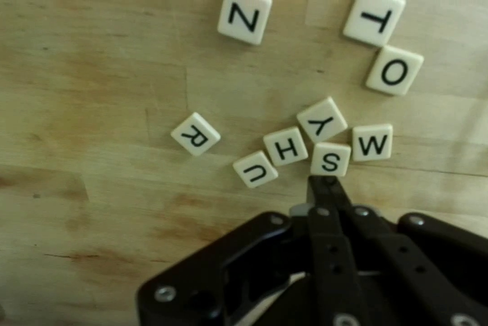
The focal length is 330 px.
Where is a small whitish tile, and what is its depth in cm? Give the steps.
Pixel: (195, 134)
Opposite edges: (182, 122), (209, 148)
Size in pixels = √((209 − 182)² + (148 − 122)²) = 37 px
True size ≈ 1.9 cm
Depth = focal length × true size / size in pixels = 330 × 1.9 / 37 = 16.9 cm
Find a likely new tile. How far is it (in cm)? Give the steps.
Pixel: (398, 62)
Opposite edges: (375, 62), (414, 79)
Size in pixels = √((414 − 375)² + (79 − 62)²) = 43 px
True size ≈ 1.9 cm
Depth = focal length × true size / size in pixels = 330 × 1.9 / 43 = 14.6 cm
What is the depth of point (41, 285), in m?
0.26
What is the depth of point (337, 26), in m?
0.14
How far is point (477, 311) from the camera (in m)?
0.07
